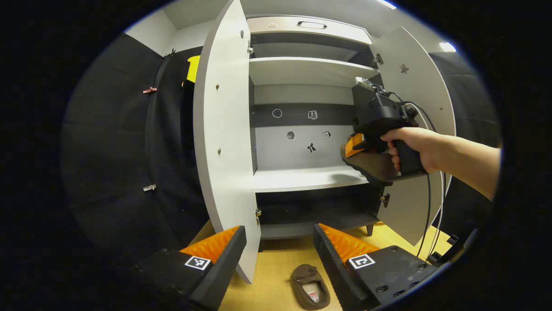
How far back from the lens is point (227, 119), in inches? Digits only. 9.0
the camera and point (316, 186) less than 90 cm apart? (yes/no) yes
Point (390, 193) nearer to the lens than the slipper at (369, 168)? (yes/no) no
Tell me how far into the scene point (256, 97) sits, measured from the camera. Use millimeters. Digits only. 638
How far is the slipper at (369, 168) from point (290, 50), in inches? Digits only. 26.5
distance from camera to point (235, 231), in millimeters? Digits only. 129
